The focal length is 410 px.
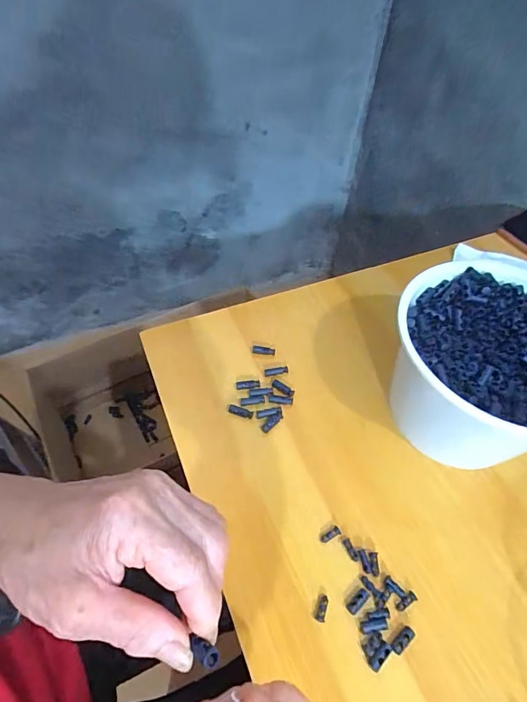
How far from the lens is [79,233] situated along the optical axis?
2.858 ft

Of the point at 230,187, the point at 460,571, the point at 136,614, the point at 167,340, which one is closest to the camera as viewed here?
the point at 136,614

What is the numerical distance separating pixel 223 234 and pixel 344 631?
88.1cm

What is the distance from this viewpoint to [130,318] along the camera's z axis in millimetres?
1073

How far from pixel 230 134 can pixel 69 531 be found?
33.68 inches

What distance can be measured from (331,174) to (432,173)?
0.777 feet

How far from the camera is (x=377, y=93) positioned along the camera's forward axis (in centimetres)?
81.9

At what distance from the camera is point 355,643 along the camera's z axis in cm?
28.5

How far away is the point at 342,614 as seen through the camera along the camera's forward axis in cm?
29.5

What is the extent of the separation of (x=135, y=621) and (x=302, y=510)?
0.595ft

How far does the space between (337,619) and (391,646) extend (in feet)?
0.127

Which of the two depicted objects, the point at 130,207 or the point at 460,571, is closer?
the point at 460,571

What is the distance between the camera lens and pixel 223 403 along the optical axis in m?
0.397

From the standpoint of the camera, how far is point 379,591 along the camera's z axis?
304 mm

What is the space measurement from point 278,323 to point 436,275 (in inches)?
6.67

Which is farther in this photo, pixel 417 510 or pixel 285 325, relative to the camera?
pixel 285 325

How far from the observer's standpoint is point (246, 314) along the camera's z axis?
46.5 centimetres

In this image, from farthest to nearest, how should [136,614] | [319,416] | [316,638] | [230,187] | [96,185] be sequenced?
[230,187] → [96,185] → [319,416] → [316,638] → [136,614]

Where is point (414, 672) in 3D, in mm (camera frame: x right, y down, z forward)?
(101, 215, 277)

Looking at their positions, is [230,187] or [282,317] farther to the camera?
[230,187]

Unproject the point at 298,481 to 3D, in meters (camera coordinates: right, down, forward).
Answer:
(0.030, 0.112, 0.356)

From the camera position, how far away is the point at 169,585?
0.180 metres

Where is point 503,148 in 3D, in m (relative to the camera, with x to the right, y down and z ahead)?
(0.517, -0.437, 0.891)
